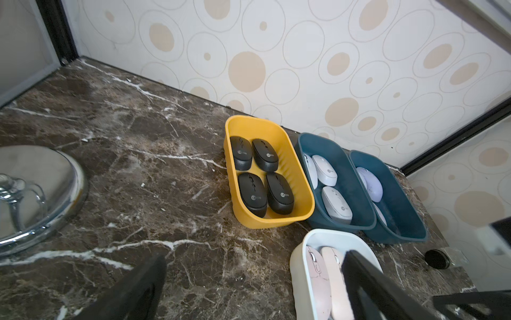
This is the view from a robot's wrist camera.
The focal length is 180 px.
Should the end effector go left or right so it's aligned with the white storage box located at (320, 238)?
Right
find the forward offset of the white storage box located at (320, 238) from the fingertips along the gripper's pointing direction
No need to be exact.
0.18 meters
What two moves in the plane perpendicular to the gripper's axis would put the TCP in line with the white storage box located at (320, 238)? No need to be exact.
Right 0.13 meters and down 0.19 meters
